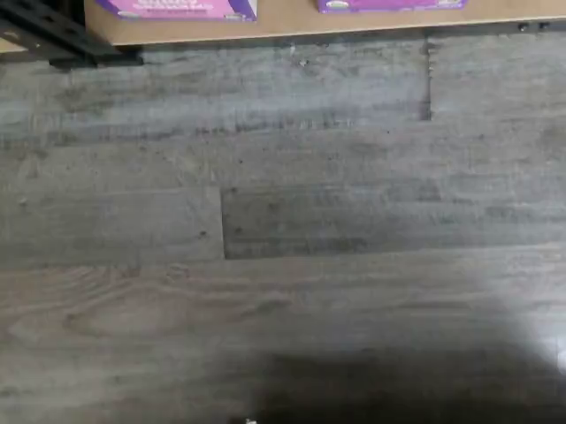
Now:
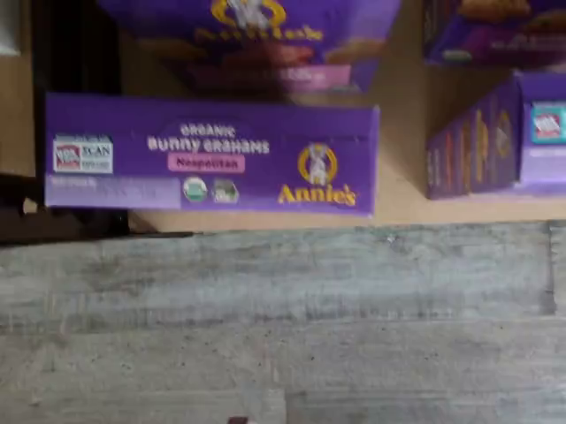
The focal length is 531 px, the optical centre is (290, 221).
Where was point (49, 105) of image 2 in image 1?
out of view
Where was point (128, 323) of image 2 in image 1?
[95, 138]
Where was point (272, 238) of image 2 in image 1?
[208, 66]
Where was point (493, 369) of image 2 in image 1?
[381, 165]
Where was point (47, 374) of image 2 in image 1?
[32, 179]
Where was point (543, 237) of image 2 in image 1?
[423, 57]
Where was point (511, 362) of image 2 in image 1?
[395, 159]
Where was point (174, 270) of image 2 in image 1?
[130, 94]
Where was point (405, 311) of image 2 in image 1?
[313, 122]
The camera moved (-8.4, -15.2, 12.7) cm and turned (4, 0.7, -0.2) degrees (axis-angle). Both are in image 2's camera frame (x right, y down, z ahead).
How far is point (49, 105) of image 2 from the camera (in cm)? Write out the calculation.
In image 1: out of view, so can't triangulate
Depth ≈ 22.1 cm
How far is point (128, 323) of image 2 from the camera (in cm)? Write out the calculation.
In image 1: (95, 138)
Lens distortion: small
Corrected for the turn = (95, 138) rotated by (-4, -0.7, 0.2) degrees = (90, 175)
Shift in y = 175 - 323 = -148 px
Pixels from centre = 175 - 221 = -46 px
Depth = (focal length × move down - pixels from centre × move ahead) / shift = (531 × (-15.2) - (-46) × 12.7) / (-148) = (-8071.2 - (-584.2)) / (-148) = -7487 / (-148) = 50.6 cm
